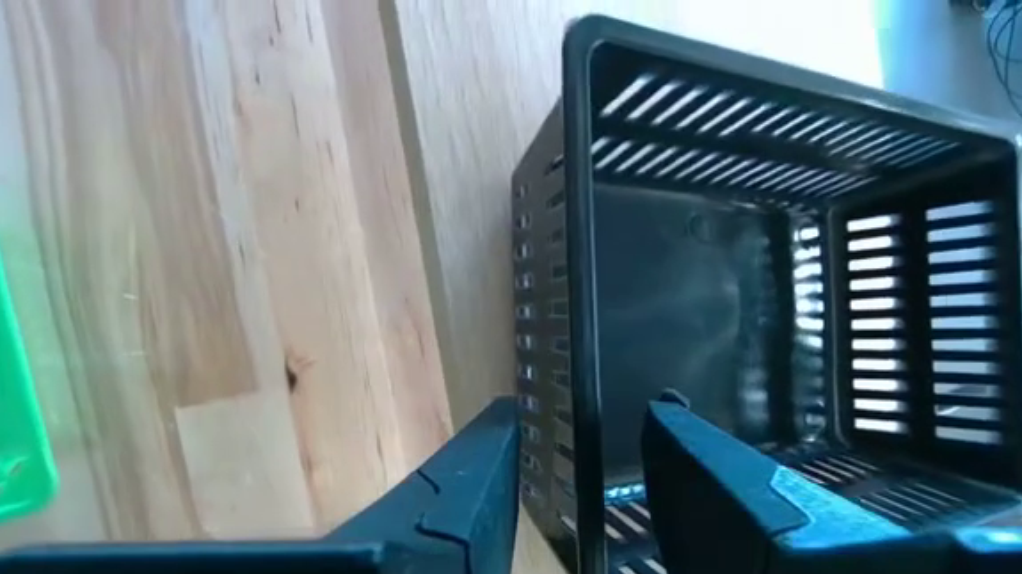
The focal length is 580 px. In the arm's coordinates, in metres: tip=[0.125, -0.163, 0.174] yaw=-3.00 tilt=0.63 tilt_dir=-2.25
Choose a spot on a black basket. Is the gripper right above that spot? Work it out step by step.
Black basket: pixel (804, 304)
Spot straight below the gripper: (364, 380)
Gap right in the picture ≈ 0.192 m
Gap up in the picture ≈ 0.037 m
Picture right, in the arm's axes = (cos(yaw), sin(yaw)) = (cos(-3.00), sin(-3.00)) = (-0.990, -0.141)
Picture up, in the arm's axes = (-sin(yaw), cos(yaw)) = (0.141, -0.990)
Move = gap right × picture right + gap up × picture up = 0.192 × (-0.990, -0.141) + 0.037 × (0.141, -0.990) = (-0.185, -0.064) m
Target = tip + move = (0.125, -0.163) + (-0.185, -0.064) = (-0.060, -0.227) m
Distance to move = √((-0.185)² + (-0.064)²) = 0.196 m
Lined up (within 0.02 m)? 0.196 ≥ 0.02, so no
